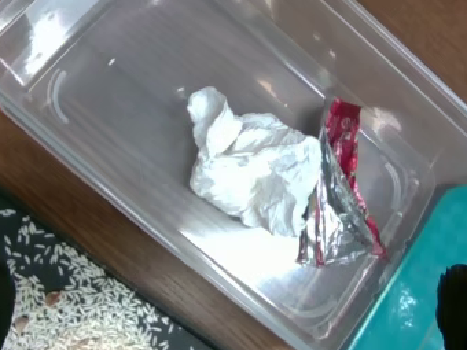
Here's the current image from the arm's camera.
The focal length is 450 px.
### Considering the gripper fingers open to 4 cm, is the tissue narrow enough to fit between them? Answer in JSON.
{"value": false}

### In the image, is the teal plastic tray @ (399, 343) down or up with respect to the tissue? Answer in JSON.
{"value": "down"}

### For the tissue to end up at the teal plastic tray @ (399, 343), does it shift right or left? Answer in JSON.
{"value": "right"}

